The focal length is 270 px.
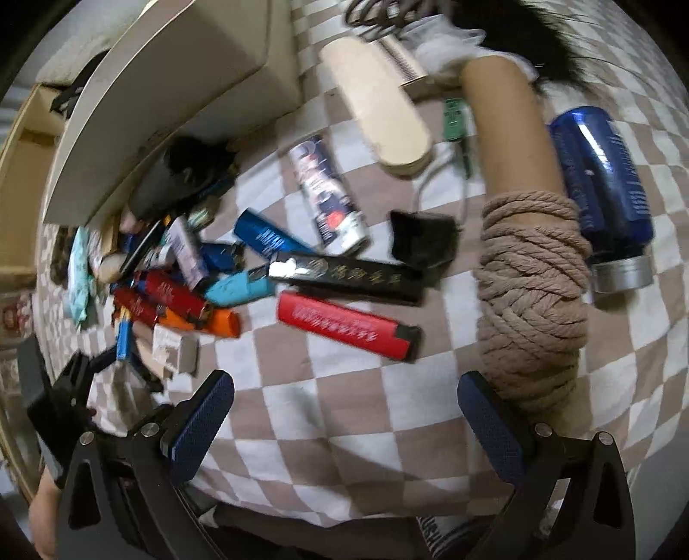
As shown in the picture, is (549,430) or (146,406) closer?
(549,430)

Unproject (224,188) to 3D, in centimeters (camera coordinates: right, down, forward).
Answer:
(-9.3, -8.1, 17.5)

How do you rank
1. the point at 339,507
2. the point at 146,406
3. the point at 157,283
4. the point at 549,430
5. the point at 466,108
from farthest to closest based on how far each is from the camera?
1. the point at 146,406
2. the point at 157,283
3. the point at 339,507
4. the point at 466,108
5. the point at 549,430

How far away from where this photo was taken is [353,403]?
0.464 ft

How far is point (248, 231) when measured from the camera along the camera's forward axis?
16.0cm

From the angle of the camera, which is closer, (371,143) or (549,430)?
(549,430)

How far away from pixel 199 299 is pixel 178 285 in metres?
0.03

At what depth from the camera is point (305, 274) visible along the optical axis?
0.440 ft

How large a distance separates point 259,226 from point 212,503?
28.1 cm

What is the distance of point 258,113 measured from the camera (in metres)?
0.15

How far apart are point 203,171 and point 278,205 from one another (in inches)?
2.84

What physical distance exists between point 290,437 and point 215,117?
0.23 metres

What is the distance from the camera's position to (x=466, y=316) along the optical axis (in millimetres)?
128

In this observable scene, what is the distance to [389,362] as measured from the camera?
13.8 centimetres

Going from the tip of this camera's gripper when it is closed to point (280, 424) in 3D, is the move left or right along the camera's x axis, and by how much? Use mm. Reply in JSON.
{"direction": "left", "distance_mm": 44}

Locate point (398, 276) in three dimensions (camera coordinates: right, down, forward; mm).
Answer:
(25, -10, 130)

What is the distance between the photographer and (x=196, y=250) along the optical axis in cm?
17.0

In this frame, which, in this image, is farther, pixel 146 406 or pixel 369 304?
pixel 146 406

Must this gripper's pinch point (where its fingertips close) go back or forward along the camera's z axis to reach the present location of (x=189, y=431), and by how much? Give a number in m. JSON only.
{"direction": "back", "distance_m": 0.062}

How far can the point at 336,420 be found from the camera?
144 mm

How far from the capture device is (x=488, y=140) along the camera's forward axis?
0.09 m

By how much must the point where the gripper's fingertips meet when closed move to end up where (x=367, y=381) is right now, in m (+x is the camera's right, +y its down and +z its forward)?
(0.010, 0.010, 0.011)

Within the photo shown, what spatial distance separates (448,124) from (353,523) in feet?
0.85

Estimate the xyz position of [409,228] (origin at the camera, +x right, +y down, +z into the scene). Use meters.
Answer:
(0.028, -0.030, 0.114)

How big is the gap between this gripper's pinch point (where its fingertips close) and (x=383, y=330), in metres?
0.03

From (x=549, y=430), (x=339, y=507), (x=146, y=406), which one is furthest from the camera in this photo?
(x=146, y=406)

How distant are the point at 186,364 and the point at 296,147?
17.6 centimetres
